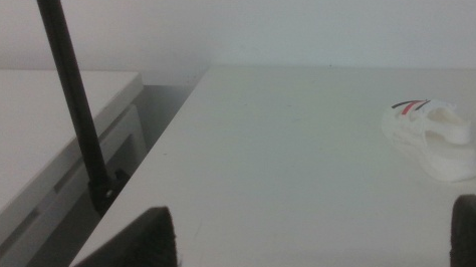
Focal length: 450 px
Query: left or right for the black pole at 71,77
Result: left
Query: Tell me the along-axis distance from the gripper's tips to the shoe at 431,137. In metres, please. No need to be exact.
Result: 0.28 m
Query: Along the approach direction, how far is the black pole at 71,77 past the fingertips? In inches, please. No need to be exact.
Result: 12 in
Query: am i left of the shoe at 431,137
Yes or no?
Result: yes
